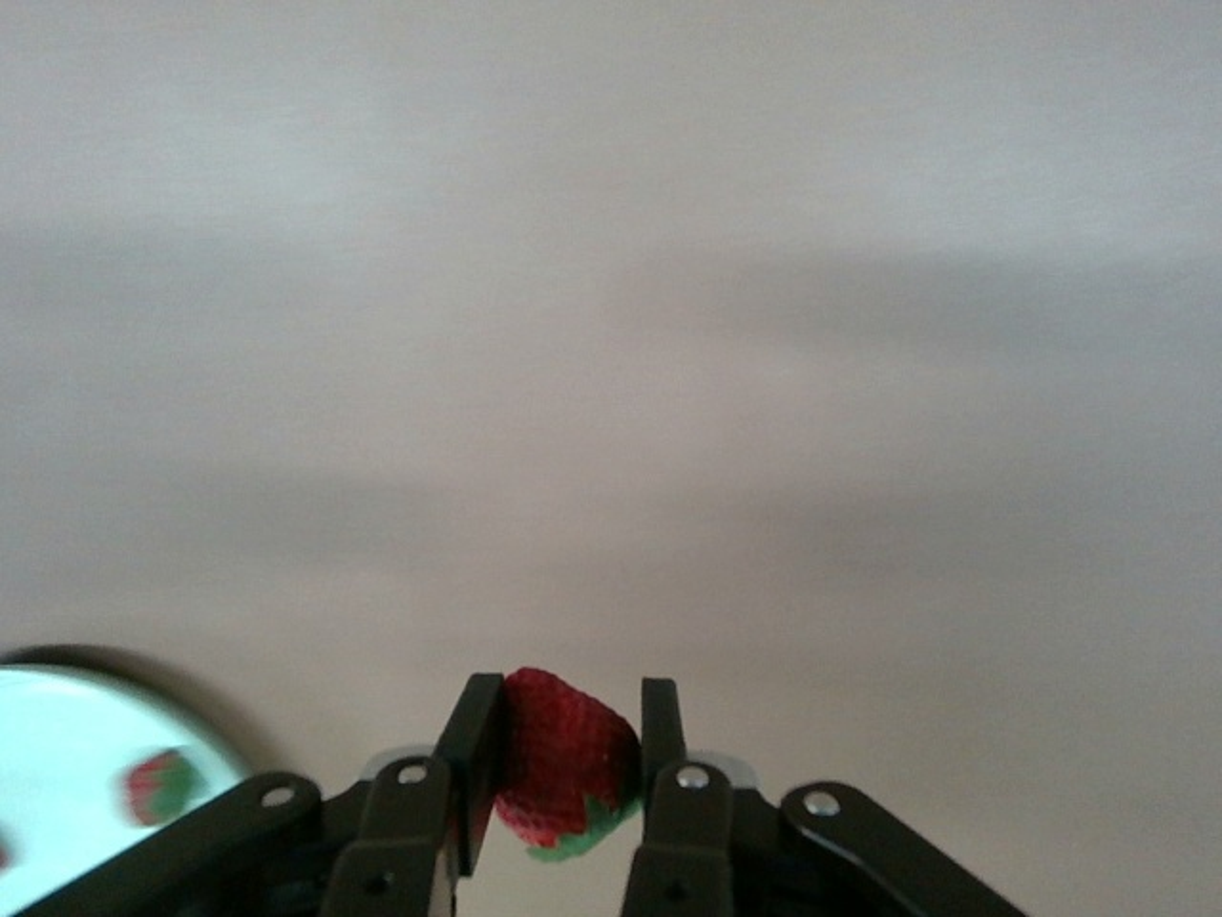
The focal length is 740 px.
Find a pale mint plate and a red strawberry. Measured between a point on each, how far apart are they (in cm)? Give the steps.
Pale mint plate: at (48, 755), depth ≈ 34.9 cm
Red strawberry: at (564, 765), depth ≈ 13.8 cm
Difference across the image ≈ 27.3 cm
Depth difference = 34.9 − 13.8 = 21.1 cm
Total distance = √(difference across the image² + depth difference²) = √(27.3² + 21.1²) = 34.5 cm
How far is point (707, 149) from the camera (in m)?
0.27
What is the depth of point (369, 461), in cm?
30.5
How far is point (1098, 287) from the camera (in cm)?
27.8
